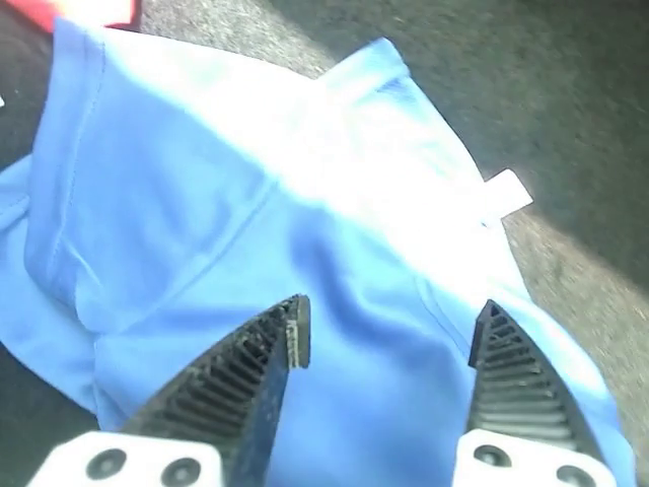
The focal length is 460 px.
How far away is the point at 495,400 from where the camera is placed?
92 mm

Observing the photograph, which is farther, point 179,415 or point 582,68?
point 582,68

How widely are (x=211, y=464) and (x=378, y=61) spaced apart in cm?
18.2

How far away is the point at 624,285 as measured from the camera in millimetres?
211

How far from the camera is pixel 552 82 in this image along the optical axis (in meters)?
0.208

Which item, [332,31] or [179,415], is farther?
[332,31]

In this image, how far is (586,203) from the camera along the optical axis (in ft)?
0.689

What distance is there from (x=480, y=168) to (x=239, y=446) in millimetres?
171

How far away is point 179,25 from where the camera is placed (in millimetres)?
209

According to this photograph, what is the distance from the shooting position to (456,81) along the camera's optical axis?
0.209 meters

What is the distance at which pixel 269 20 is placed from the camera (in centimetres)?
20.7

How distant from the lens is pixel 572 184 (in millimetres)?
210

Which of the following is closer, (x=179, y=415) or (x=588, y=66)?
(x=179, y=415)

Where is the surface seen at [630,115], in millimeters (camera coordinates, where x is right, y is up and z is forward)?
(139, 54, 206)

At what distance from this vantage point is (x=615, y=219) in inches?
8.24

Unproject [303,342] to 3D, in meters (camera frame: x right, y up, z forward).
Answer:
(-0.004, -0.029, 0.126)

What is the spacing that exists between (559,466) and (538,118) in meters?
0.173

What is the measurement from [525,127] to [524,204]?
1.37 inches

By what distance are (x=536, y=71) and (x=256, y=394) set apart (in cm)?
19.1

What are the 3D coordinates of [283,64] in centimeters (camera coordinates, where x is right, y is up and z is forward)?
(-1.6, 7.8, 20.9)

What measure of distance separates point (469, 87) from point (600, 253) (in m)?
0.096
